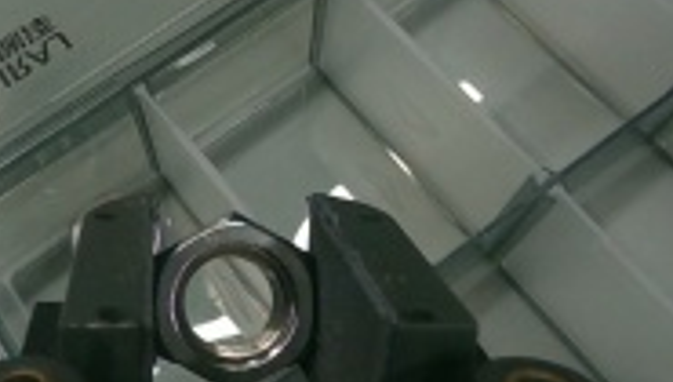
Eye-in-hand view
The z-distance from the camera to the point at [274, 67] is 8 in.
The vector from the point at [471, 12] to the point at [249, 129] has a length of 3 in.
The estimated distance from the point at [241, 92] to the point at [245, 194] is 1 in.
Of the point at [471, 12] and the point at [118, 376], the one farther from the camera is the point at [471, 12].
The point at [249, 129] appears at a camera distance of 8 in.
